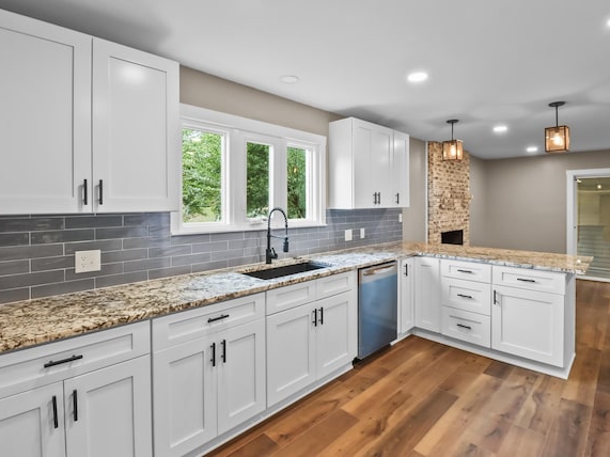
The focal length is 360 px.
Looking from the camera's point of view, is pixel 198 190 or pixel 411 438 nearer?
pixel 411 438

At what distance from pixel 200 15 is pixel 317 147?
5.96 ft

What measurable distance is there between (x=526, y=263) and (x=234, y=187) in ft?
8.06

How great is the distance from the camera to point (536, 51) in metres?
2.23

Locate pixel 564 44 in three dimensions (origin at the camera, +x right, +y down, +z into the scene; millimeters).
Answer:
(1561, -1108, 2116)

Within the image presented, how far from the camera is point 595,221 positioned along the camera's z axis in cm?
611

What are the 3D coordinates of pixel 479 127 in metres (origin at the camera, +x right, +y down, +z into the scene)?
(2.14, -1.24, 4.35)

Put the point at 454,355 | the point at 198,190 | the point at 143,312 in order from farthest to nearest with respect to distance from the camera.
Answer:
the point at 454,355
the point at 198,190
the point at 143,312

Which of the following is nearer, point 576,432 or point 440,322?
point 576,432

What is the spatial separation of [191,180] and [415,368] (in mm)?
2339

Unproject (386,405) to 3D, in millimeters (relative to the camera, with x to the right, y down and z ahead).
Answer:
(557, 1212, 2437)

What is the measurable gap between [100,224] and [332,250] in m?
2.16

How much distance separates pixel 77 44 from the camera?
1.72 meters

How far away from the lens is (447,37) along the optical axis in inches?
81.4

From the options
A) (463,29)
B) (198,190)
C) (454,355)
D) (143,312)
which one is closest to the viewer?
(143,312)

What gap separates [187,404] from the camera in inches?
72.3

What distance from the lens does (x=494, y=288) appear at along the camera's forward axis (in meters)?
3.07

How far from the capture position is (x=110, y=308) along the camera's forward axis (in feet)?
5.65

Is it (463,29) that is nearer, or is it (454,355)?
(463,29)

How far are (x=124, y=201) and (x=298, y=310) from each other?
1.25 m

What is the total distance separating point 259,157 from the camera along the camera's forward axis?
120 inches

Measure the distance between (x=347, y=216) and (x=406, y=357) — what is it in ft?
5.01

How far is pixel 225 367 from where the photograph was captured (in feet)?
6.55
